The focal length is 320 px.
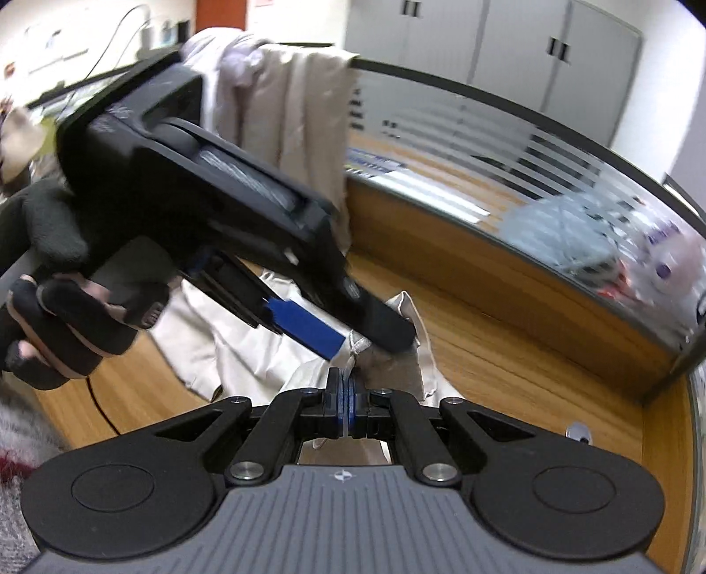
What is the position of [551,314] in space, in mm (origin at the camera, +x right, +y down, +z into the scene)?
(329, 24, 444)

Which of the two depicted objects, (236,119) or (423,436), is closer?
(423,436)

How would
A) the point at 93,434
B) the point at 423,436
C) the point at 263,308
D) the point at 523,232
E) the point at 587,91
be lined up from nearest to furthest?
the point at 423,436, the point at 263,308, the point at 93,434, the point at 523,232, the point at 587,91

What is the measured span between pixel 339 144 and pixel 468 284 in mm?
305

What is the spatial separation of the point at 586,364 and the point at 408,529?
1.892 feet

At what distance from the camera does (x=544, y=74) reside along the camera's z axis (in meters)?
1.240

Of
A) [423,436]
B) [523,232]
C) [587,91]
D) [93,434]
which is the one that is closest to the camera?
[423,436]

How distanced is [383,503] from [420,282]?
515 mm

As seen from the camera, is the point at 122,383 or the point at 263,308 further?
the point at 122,383

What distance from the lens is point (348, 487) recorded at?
1.91 inches

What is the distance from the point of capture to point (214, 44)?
416 millimetres

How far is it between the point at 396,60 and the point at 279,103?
1.778 m

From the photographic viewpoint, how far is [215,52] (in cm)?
40.5

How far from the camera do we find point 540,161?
1.137 feet

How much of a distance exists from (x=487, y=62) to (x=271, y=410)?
2.094 meters

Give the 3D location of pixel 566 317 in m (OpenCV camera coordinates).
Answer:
(0.352, 0.030, 0.431)

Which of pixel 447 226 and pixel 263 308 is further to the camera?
pixel 447 226

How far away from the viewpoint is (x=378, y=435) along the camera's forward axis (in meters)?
0.087

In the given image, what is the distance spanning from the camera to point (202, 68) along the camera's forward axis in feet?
1.312

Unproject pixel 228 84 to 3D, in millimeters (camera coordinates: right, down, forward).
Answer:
(-193, -361, 445)

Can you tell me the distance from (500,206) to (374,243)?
0.230 meters

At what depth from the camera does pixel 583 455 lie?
4.8cm

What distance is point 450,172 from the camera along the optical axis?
1.401 feet
